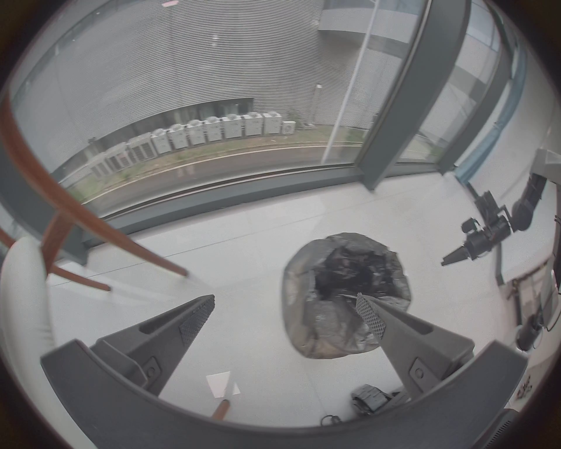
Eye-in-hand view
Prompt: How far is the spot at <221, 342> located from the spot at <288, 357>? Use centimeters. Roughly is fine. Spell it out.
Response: twenty centimetres

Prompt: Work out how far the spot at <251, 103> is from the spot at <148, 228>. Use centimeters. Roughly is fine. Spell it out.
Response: fifty-nine centimetres

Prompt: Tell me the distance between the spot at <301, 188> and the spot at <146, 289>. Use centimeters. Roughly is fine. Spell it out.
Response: seventy-two centimetres

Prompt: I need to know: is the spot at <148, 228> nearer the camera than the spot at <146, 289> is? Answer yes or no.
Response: no

